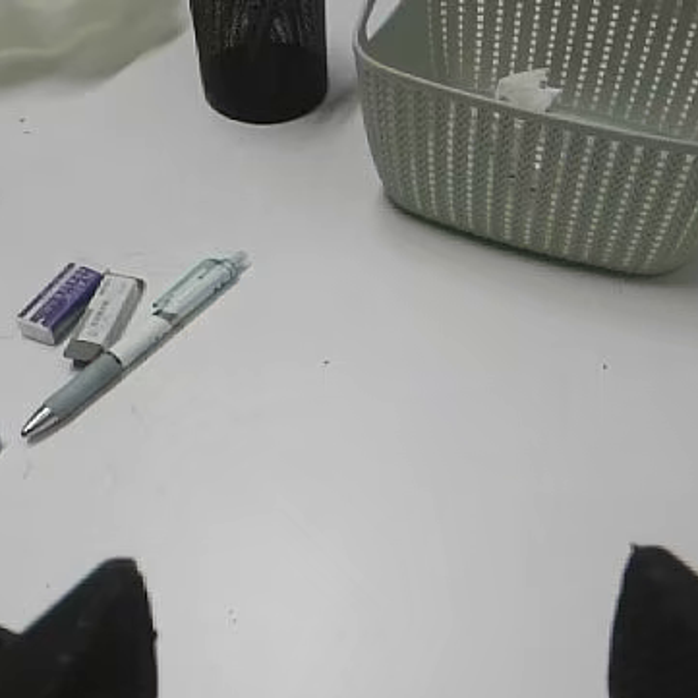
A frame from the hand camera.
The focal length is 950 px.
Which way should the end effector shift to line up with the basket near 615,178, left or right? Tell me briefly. Going by the photo, right.
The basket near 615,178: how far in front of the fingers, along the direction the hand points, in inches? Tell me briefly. Around 13.3 inches to go.
